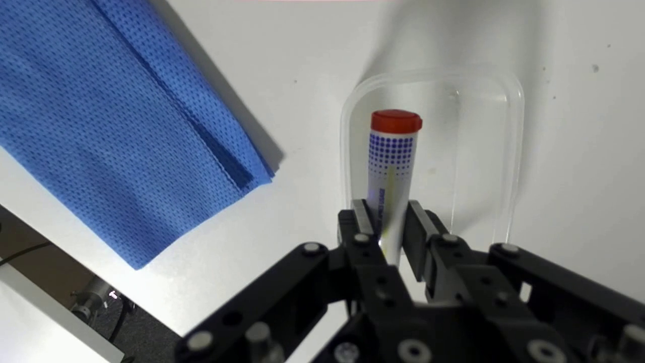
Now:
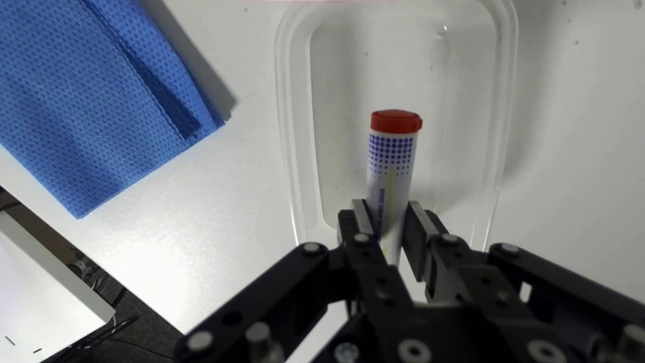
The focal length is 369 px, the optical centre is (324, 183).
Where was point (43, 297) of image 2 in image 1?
[49, 347]
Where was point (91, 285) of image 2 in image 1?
[95, 329]
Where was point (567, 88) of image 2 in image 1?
[550, 132]
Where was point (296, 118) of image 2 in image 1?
[335, 167]
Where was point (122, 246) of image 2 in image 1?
[171, 290]
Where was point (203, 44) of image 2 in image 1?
[258, 110]
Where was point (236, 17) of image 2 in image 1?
[287, 87]
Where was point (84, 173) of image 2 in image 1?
[145, 227]
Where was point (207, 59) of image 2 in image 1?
[261, 122]
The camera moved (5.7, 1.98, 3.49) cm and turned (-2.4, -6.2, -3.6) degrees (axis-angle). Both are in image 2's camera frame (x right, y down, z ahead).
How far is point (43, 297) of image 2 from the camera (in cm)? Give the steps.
Same point in image 1: (49, 347)
Lens distortion: small
Corrected for the turn = (49, 347) rotated by (2.4, 6.2, 3.6) degrees = (102, 303)
Parallax in x = 102 - 43 = 59 px
Pixels from centre = 102 - 324 = -222 px
Depth = (focal length · move right - pixels from centre · move ahead) / parallax = (369 · 5.7 - (-222) · 3.49) / 59 = (2103.3 - (-774.78)) / 59 = 2878.08 / 59 = 48.8 cm
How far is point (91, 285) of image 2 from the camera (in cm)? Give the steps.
Same point in image 1: (95, 329)
Lens distortion: small
Corrected for the turn = (95, 329) rotated by (2.4, 6.2, 3.6) degrees = (142, 291)
Parallax in x = 142 - 91 = 51 px
Pixels from centre = 142 - 324 = -182 px
Depth = (focal length · move right - pixels from centre · move ahead) / parallax = (369 · 5.7 - (-182) · 3.49) / 51 = (2103.3 - (-635.18)) / 51 = 2738.48 / 51 = 53.7 cm
